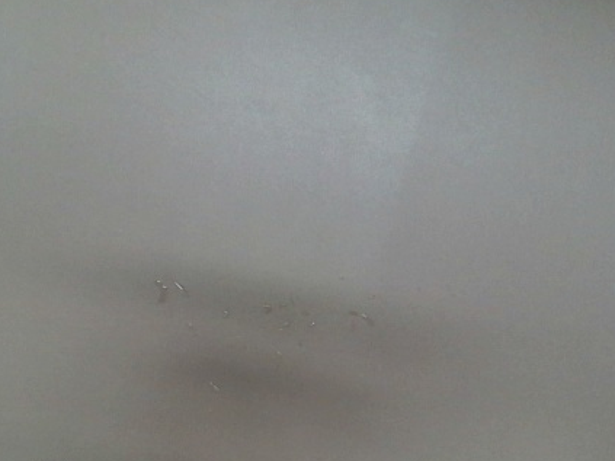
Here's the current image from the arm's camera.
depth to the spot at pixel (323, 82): 0.529 m.
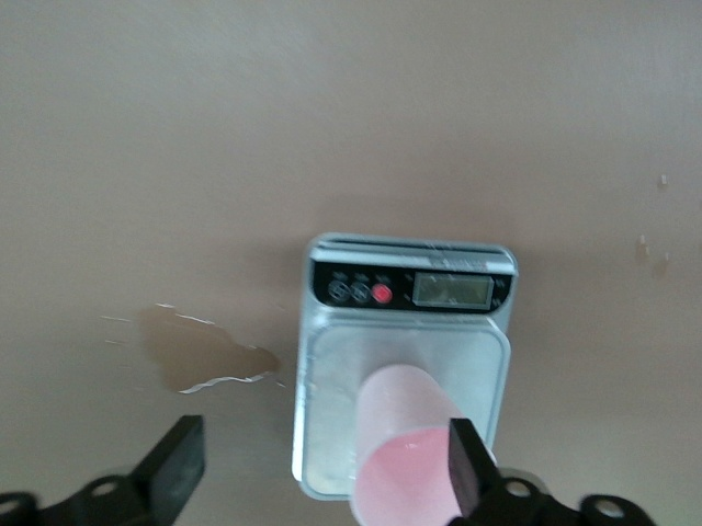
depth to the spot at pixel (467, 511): 0.117 m.
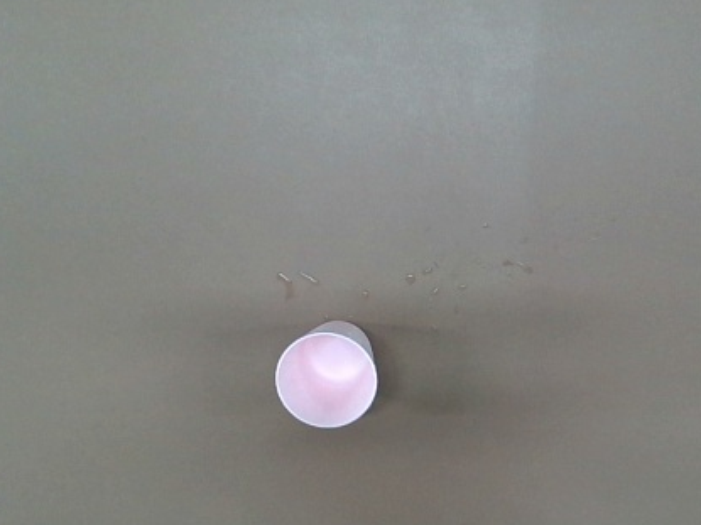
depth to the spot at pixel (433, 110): 0.538 m.
